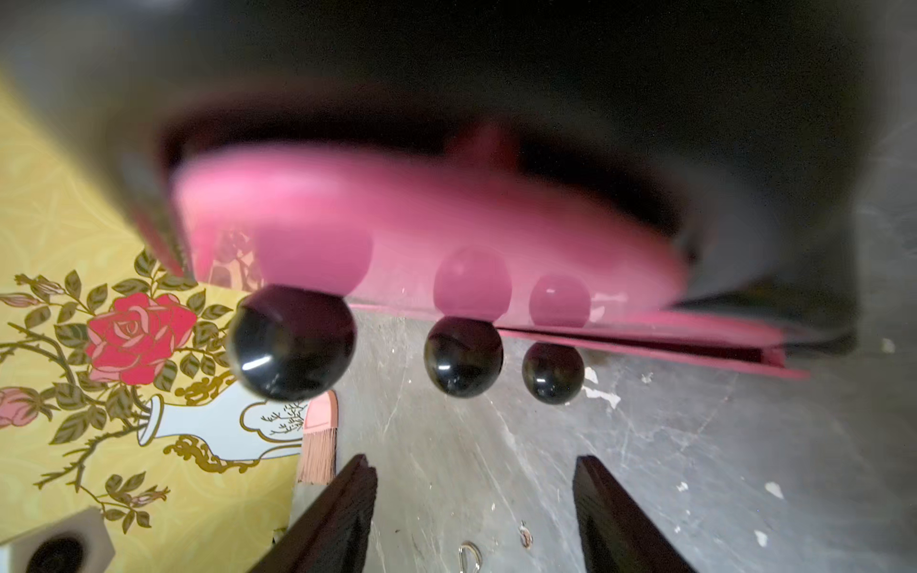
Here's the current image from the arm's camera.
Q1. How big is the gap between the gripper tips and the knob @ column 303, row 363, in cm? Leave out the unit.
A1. 6

